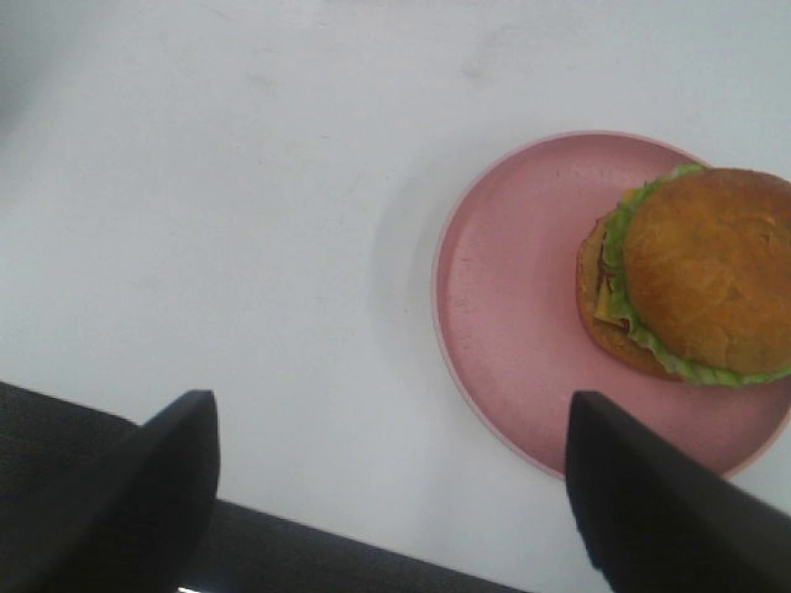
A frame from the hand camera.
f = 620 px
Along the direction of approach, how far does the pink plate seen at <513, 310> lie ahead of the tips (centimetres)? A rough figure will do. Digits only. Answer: 22
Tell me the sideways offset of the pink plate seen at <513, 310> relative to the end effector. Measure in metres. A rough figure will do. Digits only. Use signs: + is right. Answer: +0.07
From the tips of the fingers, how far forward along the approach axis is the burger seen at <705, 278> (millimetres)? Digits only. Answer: 147
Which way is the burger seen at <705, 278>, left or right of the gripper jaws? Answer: right
